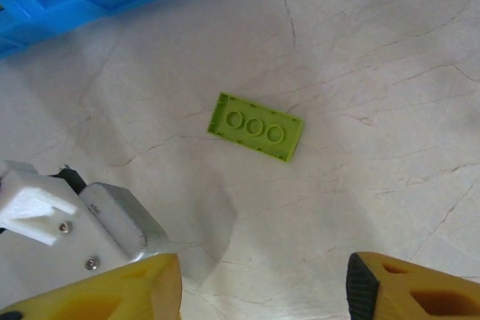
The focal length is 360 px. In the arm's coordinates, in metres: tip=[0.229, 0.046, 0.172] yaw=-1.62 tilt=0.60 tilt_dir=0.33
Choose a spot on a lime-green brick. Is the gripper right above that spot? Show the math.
Lime-green brick: at (255, 126)
Going straight down, the gripper lands at: (322, 208)
Gap right in the image: about -0.045 m
Gap up in the image: about 0.058 m
Image right, in the arm's axes = (cos(yaw), sin(yaw)) = (cos(-1.62), sin(-1.62)) = (-0.049, -0.999)
Image up, in the arm's axes = (-sin(yaw), cos(yaw)) = (0.999, -0.049)
Move = gap right * image right + gap up * image up = -0.045 * (-0.049, -0.999) + 0.058 * (0.999, -0.049) = (0.060, 0.042) m
Goal = tip + move = (0.229, 0.046) + (0.060, 0.042) = (0.289, 0.088) m
Length of the move = sqrt(0.060^2 + 0.042^2) = 0.073 m
Lined up (within 0.02 m)? 0.073 >= 0.02, so no
